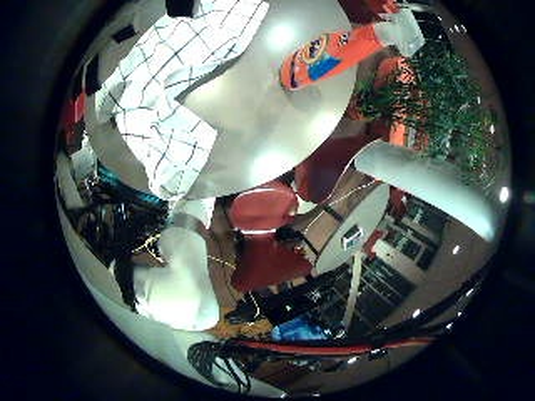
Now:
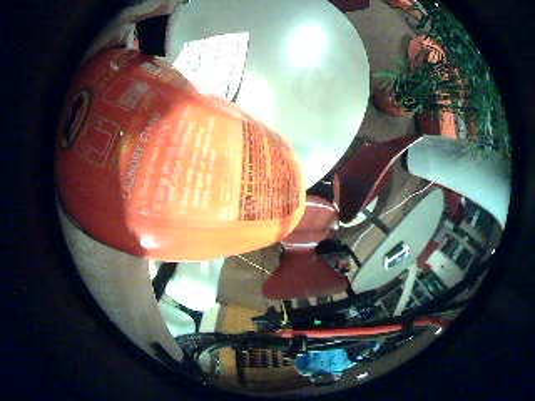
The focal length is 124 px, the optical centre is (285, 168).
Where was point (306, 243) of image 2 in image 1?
[266, 229]
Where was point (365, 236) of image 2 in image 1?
[315, 223]
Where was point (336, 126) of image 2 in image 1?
[322, 113]
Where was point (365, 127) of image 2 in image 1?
hidden
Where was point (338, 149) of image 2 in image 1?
[320, 134]
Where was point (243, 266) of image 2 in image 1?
hidden
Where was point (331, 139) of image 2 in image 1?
[317, 124]
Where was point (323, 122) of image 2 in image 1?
[313, 107]
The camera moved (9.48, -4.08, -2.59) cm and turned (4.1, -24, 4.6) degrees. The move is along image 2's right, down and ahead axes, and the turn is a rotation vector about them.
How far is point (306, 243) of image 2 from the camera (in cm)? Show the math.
Same point in image 1: (266, 229)
Lens distortion: too large to triangulate
Depth by eye ≈ 82.3 cm
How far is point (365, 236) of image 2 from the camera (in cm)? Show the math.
Same point in image 1: (315, 223)
Lens distortion: too large to triangulate
Depth by eye ≈ 167.5 cm
